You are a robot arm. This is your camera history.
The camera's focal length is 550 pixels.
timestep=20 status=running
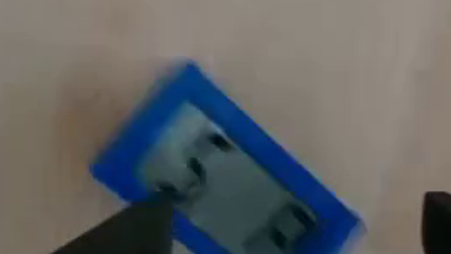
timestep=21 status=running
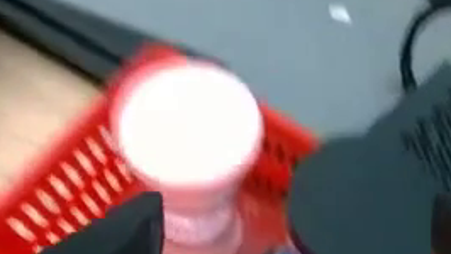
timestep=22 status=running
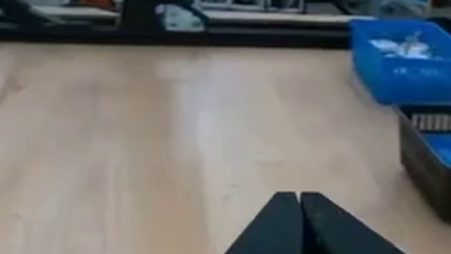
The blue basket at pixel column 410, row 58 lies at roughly 57 cm from the camera.
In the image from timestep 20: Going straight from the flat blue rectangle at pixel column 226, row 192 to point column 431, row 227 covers 5 cm.
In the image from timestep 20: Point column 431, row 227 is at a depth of 10 cm.
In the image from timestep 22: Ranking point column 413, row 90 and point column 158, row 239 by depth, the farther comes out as point column 413, row 90.
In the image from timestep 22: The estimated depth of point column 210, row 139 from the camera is 50 cm.
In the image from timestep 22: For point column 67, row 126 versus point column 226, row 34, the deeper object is point column 226, row 34.
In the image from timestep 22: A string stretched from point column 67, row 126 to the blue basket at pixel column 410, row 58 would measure 35 cm.
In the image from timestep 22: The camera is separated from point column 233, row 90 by 61 cm.
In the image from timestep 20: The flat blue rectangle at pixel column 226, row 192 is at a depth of 13 cm.
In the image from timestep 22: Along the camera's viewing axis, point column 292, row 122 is 55 cm out.
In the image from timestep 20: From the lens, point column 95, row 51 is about 14 cm away.
